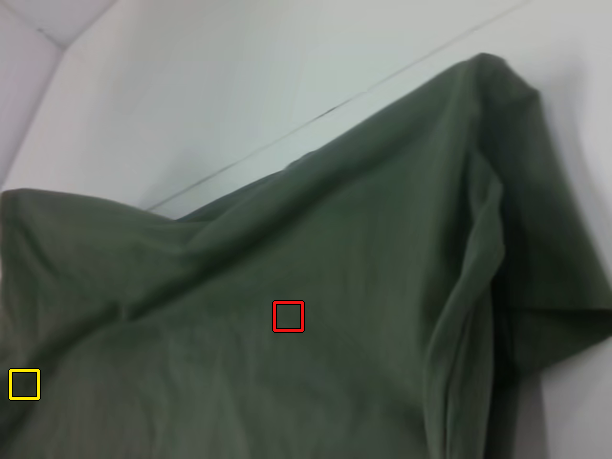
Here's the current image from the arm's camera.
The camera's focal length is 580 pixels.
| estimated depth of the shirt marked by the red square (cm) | 33.2 |
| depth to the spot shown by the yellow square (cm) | 49.3 |
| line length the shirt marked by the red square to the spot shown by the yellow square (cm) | 29.1 |
